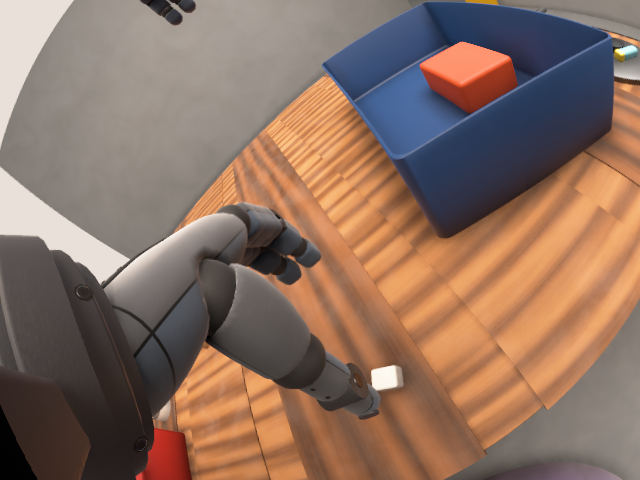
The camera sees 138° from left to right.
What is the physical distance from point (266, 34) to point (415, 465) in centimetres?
286.3

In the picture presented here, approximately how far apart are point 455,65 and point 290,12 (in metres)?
2.525

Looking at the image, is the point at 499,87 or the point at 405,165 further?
the point at 499,87

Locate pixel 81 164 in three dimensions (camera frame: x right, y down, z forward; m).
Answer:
(-2.546, -0.806, 1.931)

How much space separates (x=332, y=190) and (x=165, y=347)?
0.421 metres

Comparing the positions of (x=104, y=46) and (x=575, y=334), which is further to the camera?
(x=104, y=46)

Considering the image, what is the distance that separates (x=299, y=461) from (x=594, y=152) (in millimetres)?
497

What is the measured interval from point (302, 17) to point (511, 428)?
2959mm

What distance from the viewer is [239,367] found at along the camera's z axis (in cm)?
36.5

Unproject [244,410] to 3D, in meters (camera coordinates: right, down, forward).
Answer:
(-0.108, 0.244, 0.314)

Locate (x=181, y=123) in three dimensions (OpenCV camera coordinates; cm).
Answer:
(-136.4, -114.7, 218.8)

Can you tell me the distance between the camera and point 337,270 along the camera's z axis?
347 mm

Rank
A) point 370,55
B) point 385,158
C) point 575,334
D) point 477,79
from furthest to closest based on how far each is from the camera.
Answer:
point 370,55 → point 385,158 → point 477,79 → point 575,334

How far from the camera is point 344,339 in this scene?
0.938 ft

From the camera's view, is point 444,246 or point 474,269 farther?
point 444,246

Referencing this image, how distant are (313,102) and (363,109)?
297 mm

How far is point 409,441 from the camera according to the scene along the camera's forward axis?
182mm

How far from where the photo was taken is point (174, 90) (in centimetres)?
197.4

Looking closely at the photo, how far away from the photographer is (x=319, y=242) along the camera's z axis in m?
0.398

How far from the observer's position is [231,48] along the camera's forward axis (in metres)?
1.933

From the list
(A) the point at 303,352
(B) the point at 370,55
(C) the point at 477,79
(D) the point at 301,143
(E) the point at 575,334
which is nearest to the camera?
(A) the point at 303,352

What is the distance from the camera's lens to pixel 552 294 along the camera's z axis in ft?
0.548

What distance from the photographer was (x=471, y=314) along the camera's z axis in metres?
0.214
